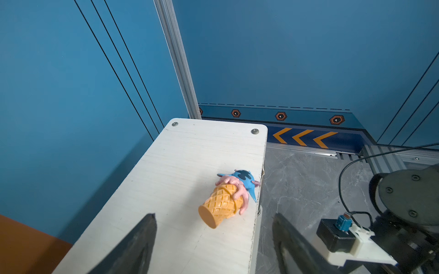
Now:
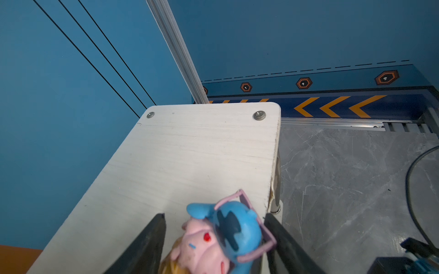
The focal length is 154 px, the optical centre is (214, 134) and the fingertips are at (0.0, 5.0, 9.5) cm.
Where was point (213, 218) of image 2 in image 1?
[235, 173]
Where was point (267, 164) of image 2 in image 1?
[260, 157]
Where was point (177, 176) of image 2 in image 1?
[203, 163]
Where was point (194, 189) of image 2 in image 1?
[216, 170]
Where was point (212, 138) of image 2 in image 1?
[225, 142]
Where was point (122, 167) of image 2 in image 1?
[158, 157]
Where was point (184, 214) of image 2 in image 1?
[211, 183]
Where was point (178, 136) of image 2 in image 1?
[200, 139]
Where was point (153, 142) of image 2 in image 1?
[181, 142]
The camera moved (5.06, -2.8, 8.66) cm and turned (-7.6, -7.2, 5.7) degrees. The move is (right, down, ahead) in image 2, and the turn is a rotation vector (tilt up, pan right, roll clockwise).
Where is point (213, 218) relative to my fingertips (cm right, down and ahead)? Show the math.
Match in image 1: (235, 173)
Lens distortion: small
Corrected for the turn = (235, 173) rotated by (7.6, 7.2, -5.7) degrees = (257, 149)
Parallax in y = 149 - 218 = -69 px
Pixels from centre = 149 - 134 = 15 px
Depth = (focal length · move down - pixels from centre · move ahead) / parallax = (154 · (-2.8) - 15 · 8.66) / (-69) = (-431.2 - 129.9) / (-69) = -561.1 / (-69) = 8.1 cm
Right of the camera ≈ -0.1 cm
Down from the camera ≈ 4.2 cm
Offset = (right, down, depth) - fingertips = (-0.1, 4.2, 8.1) - (0.0, 5.0, 9.5) = (-0.1, -0.8, -1.4) cm
Would the fingertips close on that exact spot? maybe
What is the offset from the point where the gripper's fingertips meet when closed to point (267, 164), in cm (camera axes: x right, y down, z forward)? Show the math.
Match in image 1: (260, 157)
Lens distortion: small
Corrected for the turn = (260, 157) rotated by (7.6, 7.2, -5.7) degrees = (283, 131)
Parallax in y = 131 - 164 = -33 px
Pixels from centre = 131 - 134 = -3 px
Depth = (focal length · move down - pixels from centre · move ahead) / parallax = (154 · (-2.8) - (-3) · 8.66) / (-33) = (-431.2 - (-25.98)) / (-33) = -405.22 / (-33) = 12.3 cm
Right of the camera = (x - centre x) · depth / focal length = (267 - 214) · 12.3 / 154 = 4.2 cm
Down from the camera = (y - centre y) · depth / focal length = (164 - 134) · 12.3 / 154 = 2.4 cm
Offset = (right, down, depth) - fingertips = (4.2, 2.4, 12.3) - (0.0, 5.0, 9.5) = (4.2, -2.6, 2.8) cm
Would the fingertips close on that exact spot? no
